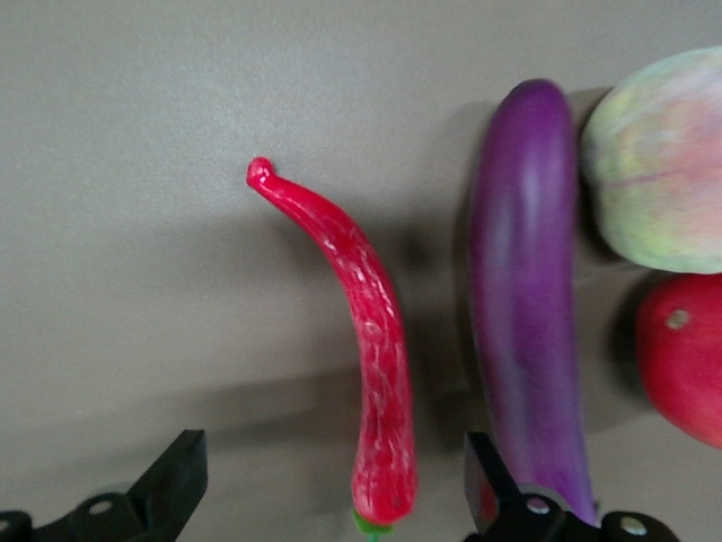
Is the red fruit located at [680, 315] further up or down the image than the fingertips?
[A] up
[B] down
A
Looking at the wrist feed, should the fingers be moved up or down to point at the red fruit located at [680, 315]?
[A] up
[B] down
A
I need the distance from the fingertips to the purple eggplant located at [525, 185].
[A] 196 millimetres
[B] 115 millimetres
B
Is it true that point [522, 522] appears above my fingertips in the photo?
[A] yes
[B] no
B
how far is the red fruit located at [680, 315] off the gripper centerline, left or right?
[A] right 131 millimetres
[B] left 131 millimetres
A
